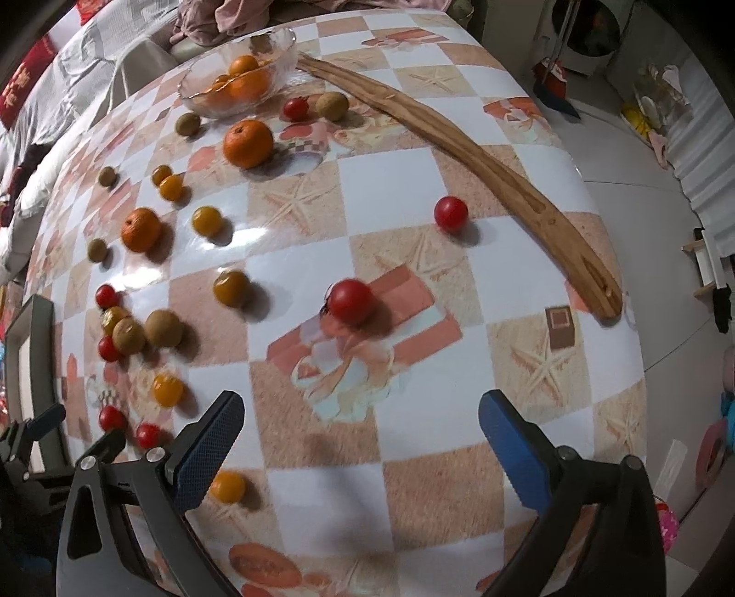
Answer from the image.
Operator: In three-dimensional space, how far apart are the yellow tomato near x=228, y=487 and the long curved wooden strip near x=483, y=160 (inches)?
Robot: approx. 9.8 inches
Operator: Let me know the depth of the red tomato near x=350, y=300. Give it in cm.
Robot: approx. 13.3 centimetres
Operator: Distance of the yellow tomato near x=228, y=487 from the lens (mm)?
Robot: approx. 122 millimetres
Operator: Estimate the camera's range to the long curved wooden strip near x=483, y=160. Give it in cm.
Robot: approx. 15.1 centimetres
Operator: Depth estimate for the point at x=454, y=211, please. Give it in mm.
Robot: approx. 140 millimetres
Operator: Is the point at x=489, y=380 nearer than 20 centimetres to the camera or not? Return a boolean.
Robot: true
